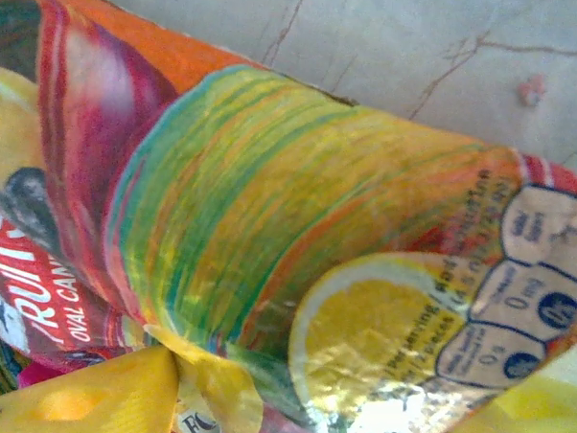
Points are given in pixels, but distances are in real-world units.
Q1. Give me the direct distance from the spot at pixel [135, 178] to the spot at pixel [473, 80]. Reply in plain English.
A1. Best guess: 50 mm.

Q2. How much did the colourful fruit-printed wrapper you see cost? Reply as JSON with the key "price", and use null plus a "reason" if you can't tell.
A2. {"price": null, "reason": "The price can't be told from the photo"}

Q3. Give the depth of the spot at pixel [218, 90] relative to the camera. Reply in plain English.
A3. Looks like 52 mm.

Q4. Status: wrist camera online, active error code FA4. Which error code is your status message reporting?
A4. The status message reports error code FA4.

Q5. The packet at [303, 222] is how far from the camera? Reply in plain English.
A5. About 50 mm from the camera.

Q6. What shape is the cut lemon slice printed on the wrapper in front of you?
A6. Round, like a disc

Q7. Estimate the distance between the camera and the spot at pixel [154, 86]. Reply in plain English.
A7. The spot at pixel [154, 86] sits about 54 mm away.

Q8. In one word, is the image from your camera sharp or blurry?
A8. Blurry

